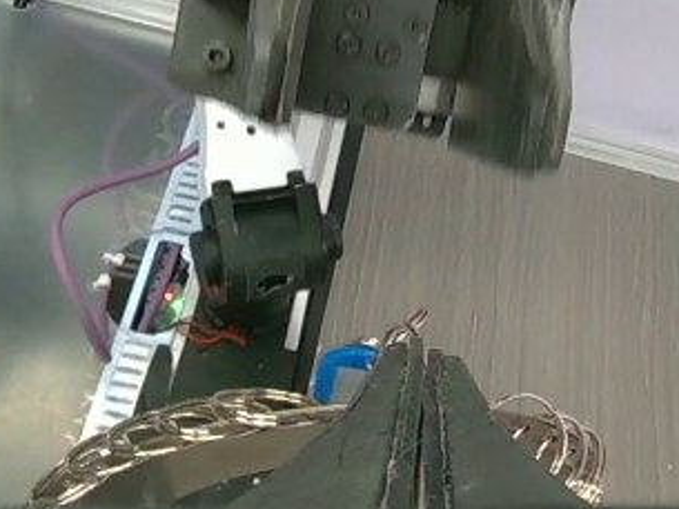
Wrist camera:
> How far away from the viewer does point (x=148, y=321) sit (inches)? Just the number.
25.6
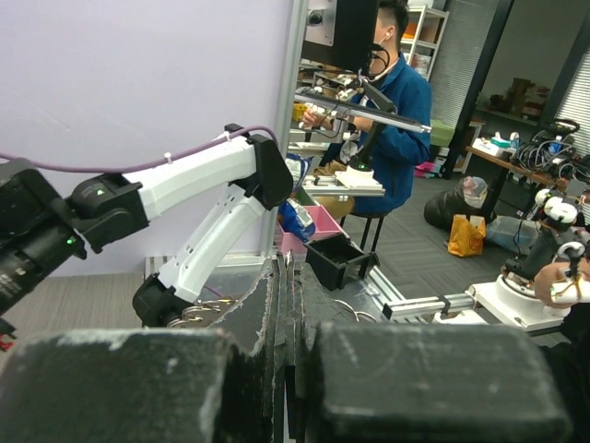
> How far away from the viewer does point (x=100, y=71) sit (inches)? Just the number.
25.8
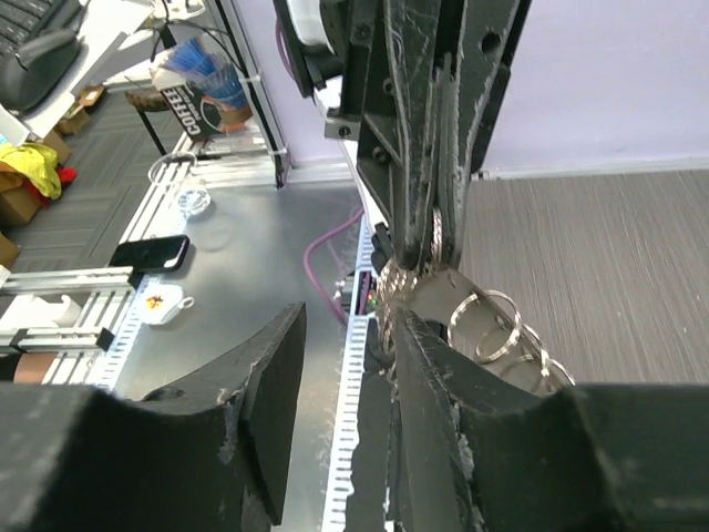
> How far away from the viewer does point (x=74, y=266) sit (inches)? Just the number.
80.0
